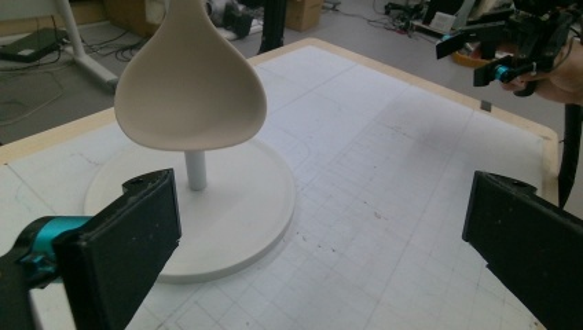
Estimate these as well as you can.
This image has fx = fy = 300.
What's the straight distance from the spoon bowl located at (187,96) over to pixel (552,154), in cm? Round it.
A straight line from the spoon bowl located at (187,96) to pixel (552,154) would be 57 centimeters long.
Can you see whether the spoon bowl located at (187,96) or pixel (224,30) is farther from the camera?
In this photo, of the spoon bowl located at (187,96) and pixel (224,30), the more distant one is pixel (224,30).
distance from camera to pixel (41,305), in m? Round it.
Pixel (41,305) appears at a camera distance of 0.22 meters.
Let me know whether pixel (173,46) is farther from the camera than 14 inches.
No
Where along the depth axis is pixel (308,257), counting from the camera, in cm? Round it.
Relative to the camera, pixel (308,257) sits at a depth of 28 centimeters.
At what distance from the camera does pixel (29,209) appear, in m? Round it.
In this image, the depth of pixel (29,209) is roughly 0.27 meters.
